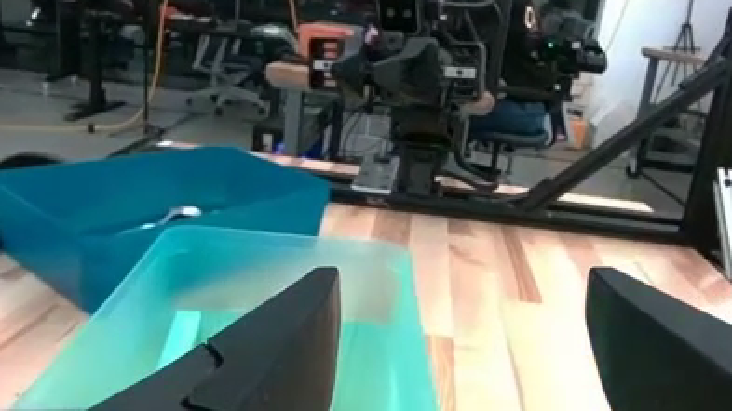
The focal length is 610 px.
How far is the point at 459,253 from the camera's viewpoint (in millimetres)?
641

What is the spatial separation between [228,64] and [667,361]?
5068mm

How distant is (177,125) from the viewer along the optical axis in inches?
160.14

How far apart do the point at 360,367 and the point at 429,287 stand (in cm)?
15.4

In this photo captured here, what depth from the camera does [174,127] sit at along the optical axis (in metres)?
4.07

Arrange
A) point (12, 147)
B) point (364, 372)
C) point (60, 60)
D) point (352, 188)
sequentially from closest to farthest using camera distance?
point (364, 372) → point (352, 188) → point (12, 147) → point (60, 60)

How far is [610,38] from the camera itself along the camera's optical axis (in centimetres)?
446.3

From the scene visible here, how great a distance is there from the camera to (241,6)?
13.761ft

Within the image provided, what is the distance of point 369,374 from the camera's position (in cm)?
41.7

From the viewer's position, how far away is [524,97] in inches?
82.26

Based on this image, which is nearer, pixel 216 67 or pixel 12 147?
pixel 12 147

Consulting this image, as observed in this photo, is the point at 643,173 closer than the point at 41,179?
No

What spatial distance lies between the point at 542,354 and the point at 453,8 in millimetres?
370

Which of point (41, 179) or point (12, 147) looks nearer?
point (41, 179)

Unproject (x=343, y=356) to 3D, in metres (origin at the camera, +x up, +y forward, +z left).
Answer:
(-0.108, 0.437, 0.015)

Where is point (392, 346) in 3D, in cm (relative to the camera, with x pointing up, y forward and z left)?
(-10.1, 43.5, -1.9)

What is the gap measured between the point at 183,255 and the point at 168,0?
364.7 centimetres

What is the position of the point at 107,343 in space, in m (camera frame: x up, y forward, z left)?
(-0.076, 0.345, 0.142)

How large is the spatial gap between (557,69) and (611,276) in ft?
6.80

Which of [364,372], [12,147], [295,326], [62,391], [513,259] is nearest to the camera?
[295,326]

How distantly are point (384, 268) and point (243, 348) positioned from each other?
396 millimetres

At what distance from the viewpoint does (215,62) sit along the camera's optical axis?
485.0 centimetres

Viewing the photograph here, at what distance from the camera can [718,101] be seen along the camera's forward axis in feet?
2.25
